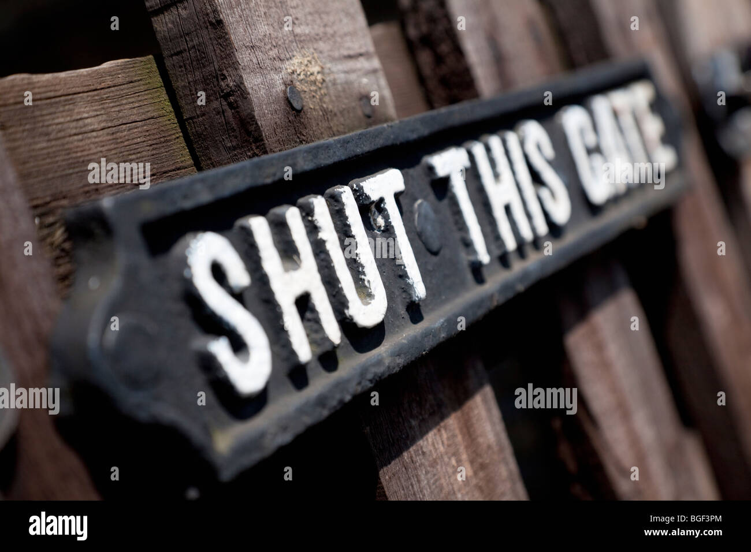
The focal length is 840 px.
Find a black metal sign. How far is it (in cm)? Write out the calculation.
Location: (350, 257)
Edge pixels: (58, 369), (675, 122)
Span in pixels = √((675 - 58)² + (369 - 122)²) = 665 px
Actual span ≈ 16.3 cm
Distance = focal length × actual span / span in pixels = 840 × 16.3 / 665 = 20.6 cm
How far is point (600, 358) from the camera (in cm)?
31.4
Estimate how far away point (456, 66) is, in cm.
29.4
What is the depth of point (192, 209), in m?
0.186
